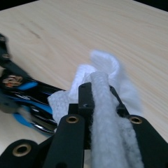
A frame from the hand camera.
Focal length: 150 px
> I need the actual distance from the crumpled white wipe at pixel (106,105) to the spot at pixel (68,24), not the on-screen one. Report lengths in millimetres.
335
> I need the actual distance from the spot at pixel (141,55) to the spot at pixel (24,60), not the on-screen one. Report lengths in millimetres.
217
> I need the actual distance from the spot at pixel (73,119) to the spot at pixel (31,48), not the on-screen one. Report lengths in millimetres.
265
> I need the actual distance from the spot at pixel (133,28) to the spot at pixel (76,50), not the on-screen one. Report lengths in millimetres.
155
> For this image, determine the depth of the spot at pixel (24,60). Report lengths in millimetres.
273
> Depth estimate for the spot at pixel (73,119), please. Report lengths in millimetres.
69
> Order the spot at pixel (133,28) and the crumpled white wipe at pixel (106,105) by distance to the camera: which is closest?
crumpled white wipe at pixel (106,105)
